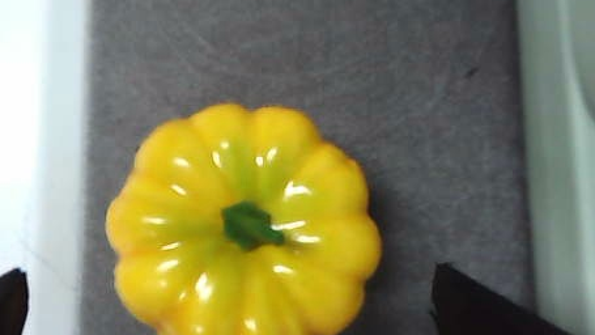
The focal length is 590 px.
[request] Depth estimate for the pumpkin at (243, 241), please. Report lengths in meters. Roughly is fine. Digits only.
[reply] 0.16
